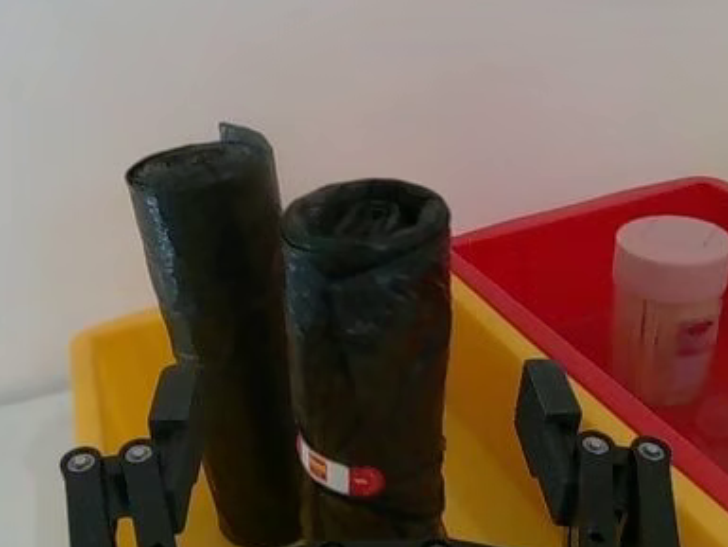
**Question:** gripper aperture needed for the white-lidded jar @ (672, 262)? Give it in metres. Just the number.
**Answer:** 0.044

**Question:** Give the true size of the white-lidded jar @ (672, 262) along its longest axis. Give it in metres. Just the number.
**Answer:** 0.088

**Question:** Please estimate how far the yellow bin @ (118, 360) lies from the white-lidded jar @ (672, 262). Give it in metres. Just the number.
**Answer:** 0.254

